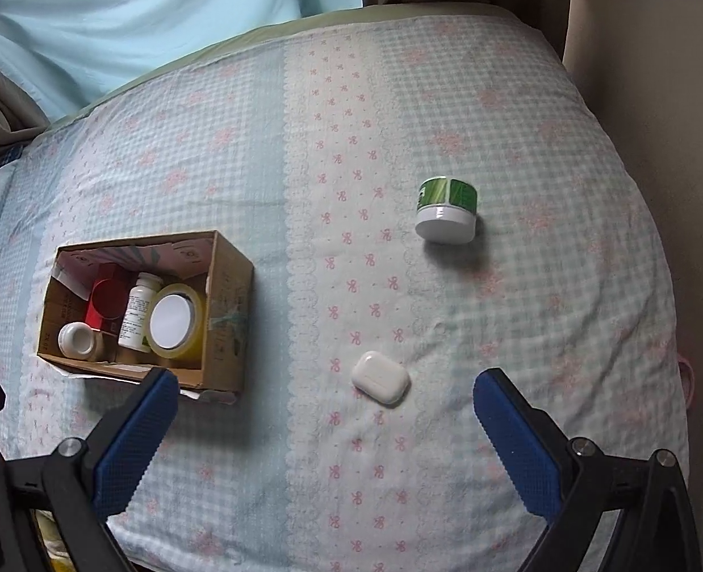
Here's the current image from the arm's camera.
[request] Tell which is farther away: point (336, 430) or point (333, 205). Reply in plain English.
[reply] Of point (336, 430) and point (333, 205), the one sitting further away is point (333, 205).
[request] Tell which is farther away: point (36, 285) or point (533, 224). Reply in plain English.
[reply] Of point (36, 285) and point (533, 224), the one sitting further away is point (36, 285).
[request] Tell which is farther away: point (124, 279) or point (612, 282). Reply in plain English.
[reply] Of point (124, 279) and point (612, 282), the one sitting further away is point (124, 279).
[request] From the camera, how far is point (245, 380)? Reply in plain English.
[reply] The distance from the camera to point (245, 380) is 39.9 centimetres.
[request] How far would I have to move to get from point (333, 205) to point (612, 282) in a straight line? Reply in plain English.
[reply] The straight-line distance between point (333, 205) and point (612, 282) is 38.1 centimetres.
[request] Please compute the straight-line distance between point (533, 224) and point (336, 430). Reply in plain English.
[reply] The straight-line distance between point (533, 224) and point (336, 430) is 33.8 centimetres.
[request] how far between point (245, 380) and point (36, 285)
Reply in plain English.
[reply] distance from point (245, 380) to point (36, 285) is roughly 56.3 centimetres
